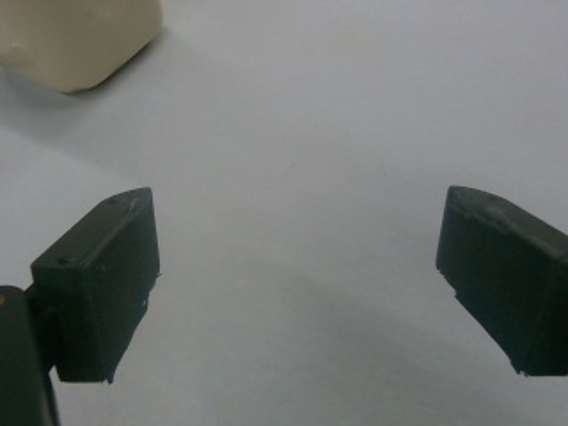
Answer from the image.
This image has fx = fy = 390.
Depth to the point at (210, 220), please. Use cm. 15.9 cm.
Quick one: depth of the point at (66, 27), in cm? Its depth is about 16.7 cm.
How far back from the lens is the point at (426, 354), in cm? Its depth is about 13.1 cm.
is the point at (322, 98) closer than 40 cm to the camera yes
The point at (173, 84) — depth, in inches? It's about 8.0 in away.
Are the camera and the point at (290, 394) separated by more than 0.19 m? no
